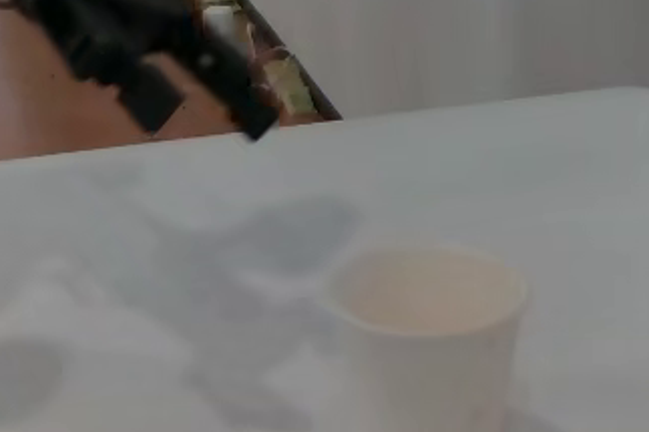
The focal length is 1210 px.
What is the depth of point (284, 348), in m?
0.521
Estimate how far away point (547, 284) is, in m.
0.580
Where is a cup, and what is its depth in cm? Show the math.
Pixel: (428, 314)
Opposite edges: (346, 380), (509, 380)
Size in the image = 509 - 346 = 163 px
Real size ≈ 5.5 cm
Distance from the camera = focal length · real size / size in the image = 1210 · 5.5 / 163 = 40.8 cm
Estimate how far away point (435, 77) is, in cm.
164.9
